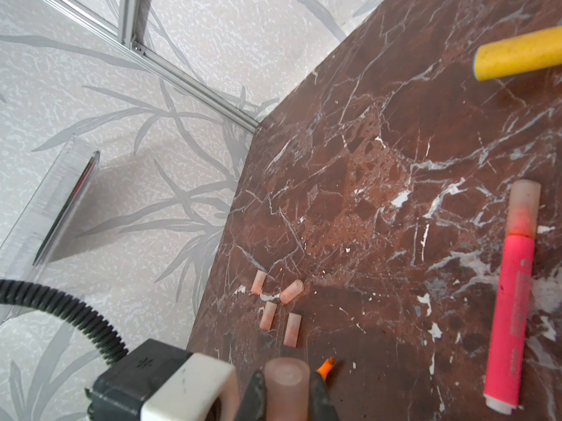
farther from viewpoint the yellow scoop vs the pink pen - The yellow scoop
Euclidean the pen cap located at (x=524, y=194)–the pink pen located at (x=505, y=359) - 0.099 m
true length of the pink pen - 0.136 m
